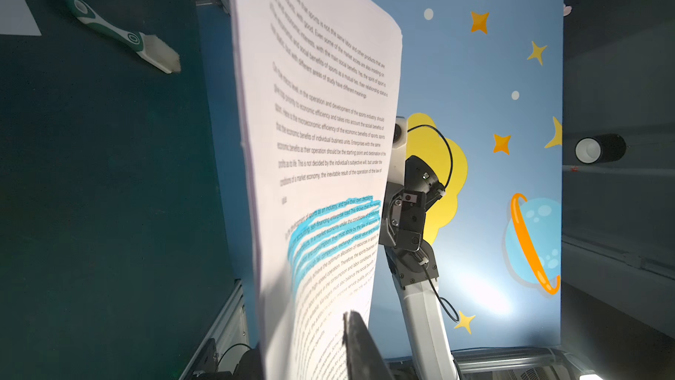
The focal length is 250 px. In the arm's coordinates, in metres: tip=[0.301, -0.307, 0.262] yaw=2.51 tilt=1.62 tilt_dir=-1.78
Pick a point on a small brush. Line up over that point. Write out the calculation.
Small brush: pixel (150, 48)
Where the gripper would land: (296, 321)
Error right in the picture ≈ -0.246 m
Error up in the picture ≈ 0.281 m
Picture right, in the arm's axes = (cos(yaw), sin(yaw)) = (cos(2.51), sin(2.51)) = (-0.807, 0.590)
Picture up, in the arm's axes = (-sin(yaw), cos(yaw)) = (-0.590, -0.807)
Move = error right · picture right + error up · picture up = -0.246 · (-0.807, 0.590) + 0.281 · (-0.590, -0.807) = (0.033, -0.372) m
Target = tip + move = (0.301, -0.307) + (0.033, -0.372) = (0.334, -0.679) m
Distance to move = √(0.033² + (-0.372)²) = 0.373 m
Lined up before the move (within 0.02 m)? 0.373 ≥ 0.02, so no
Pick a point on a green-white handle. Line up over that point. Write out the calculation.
Green-white handle: pixel (79, 7)
Where the gripper would land: (296, 321)
Error right in the picture ≈ -0.247 m
Error up in the picture ≈ 0.185 m
Picture right, in the arm's axes = (cos(yaw), sin(yaw)) = (cos(2.51), sin(2.51)) = (-0.807, 0.590)
Picture up, in the arm's axes = (-sin(yaw), cos(yaw)) = (-0.590, -0.807)
Move = error right · picture right + error up · picture up = -0.247 · (-0.807, 0.590) + 0.185 · (-0.590, -0.807) = (0.090, -0.295) m
Target = tip + move = (0.301, -0.307) + (0.090, -0.295) = (0.391, -0.602) m
Distance to move = √(0.090² + (-0.295)²) = 0.308 m
Lined up before the move (within 0.02 m)? 0.308 ≥ 0.02, so no
